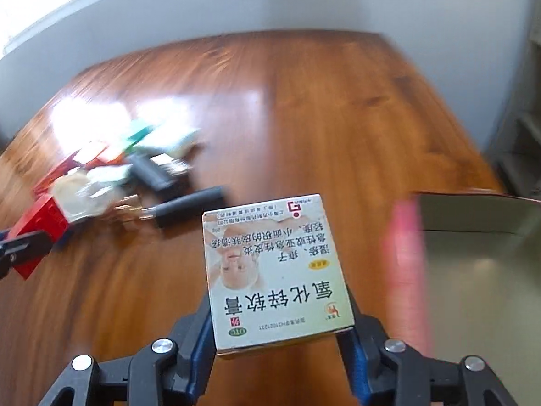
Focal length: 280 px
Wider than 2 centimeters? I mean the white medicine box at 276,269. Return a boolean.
true
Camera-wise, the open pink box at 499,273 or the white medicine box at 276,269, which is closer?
white medicine box
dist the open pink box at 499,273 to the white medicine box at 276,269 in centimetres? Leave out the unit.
22.5
